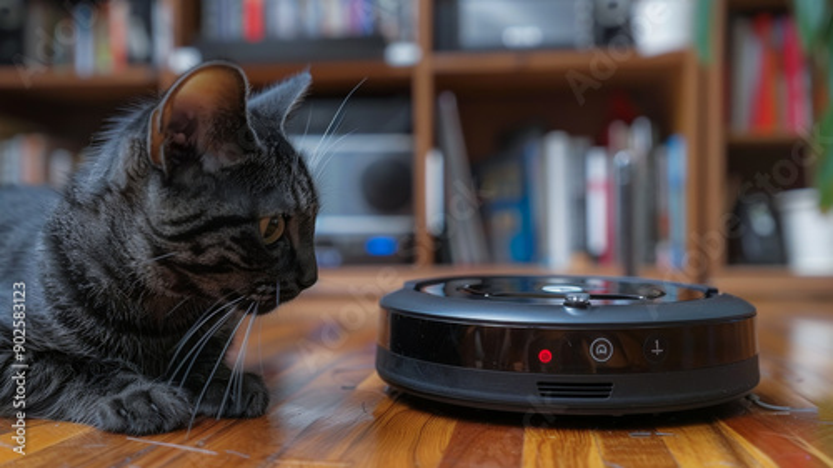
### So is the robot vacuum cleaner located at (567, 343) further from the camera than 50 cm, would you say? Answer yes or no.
Yes.

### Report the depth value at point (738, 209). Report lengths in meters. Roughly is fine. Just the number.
2.01

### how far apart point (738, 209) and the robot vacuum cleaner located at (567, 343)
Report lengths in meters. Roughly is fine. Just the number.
1.15

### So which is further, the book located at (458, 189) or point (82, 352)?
book located at (458, 189)

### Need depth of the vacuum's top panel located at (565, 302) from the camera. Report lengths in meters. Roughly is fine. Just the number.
0.99

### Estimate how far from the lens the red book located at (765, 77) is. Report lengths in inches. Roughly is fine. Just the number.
77

